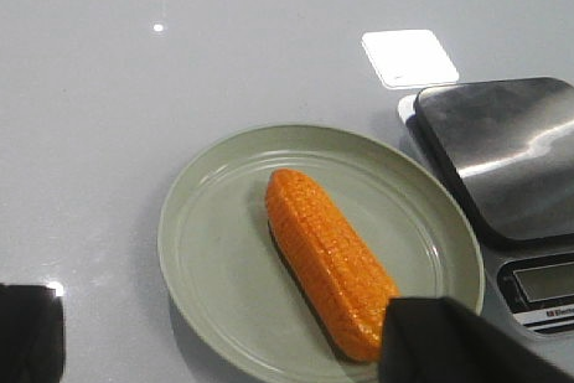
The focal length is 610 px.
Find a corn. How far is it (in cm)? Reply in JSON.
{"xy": [342, 278], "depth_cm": 33.6}
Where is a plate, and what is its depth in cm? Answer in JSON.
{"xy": [234, 291], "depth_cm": 36.9}
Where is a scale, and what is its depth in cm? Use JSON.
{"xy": [521, 149], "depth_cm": 42.6}
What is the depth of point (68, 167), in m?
0.431
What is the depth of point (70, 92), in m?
0.481
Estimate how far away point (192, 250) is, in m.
0.382
